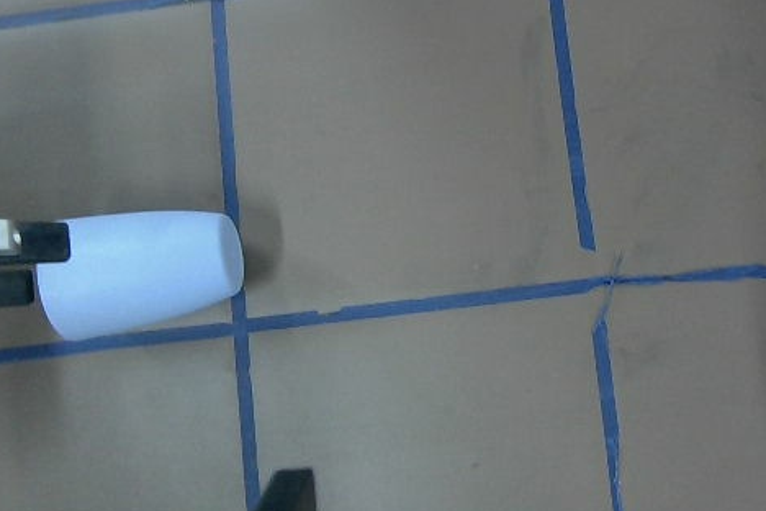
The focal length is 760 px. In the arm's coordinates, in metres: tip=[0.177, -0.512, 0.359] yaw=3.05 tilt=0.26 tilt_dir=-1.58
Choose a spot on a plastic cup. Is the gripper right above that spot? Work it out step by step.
Plastic cup: at (139, 271)
Spot straight below the gripper: (523, 376)
Gap right in the image ≈ -0.233 m
Gap up in the image ≈ 0.072 m
Image right, in the arm's axes = (cos(yaw), sin(yaw)) = (cos(3.05), sin(3.05)) = (-0.996, 0.091)
Image up, in the arm's axes = (-sin(yaw), cos(yaw)) = (-0.091, -0.996)
Move = gap right · image right + gap up · image up = -0.233 · (-0.996, 0.091) + 0.072 · (-0.091, -0.996) = (0.226, -0.093) m
New position = tip + move = (0.177, -0.512) + (0.226, -0.093) = (0.403, -0.605) m
Distance to move = √(0.226² + (-0.093)²) = 0.244 m
Lined up (within 0.02 m)? 0.244 ≥ 0.02, so no
